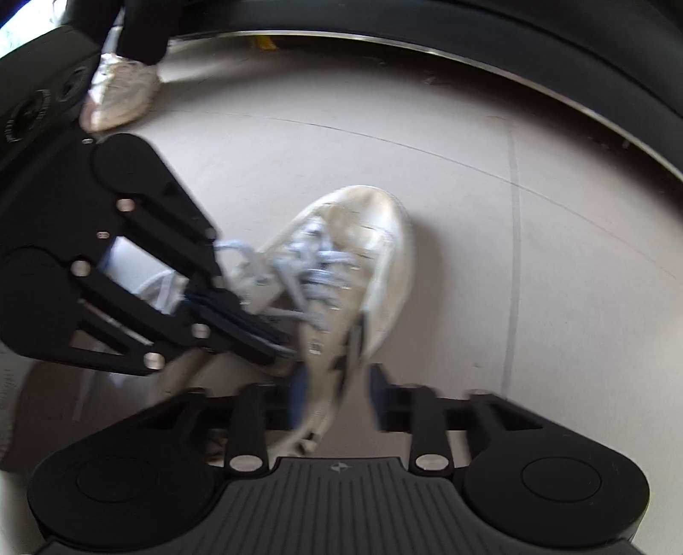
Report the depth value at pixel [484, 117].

It's roughly 45.5 cm from the lens.

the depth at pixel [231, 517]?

Estimated at 4.2 cm.

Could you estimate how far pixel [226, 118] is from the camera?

That's 42.7 cm.

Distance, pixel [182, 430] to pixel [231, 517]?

About 3.2 cm apart.

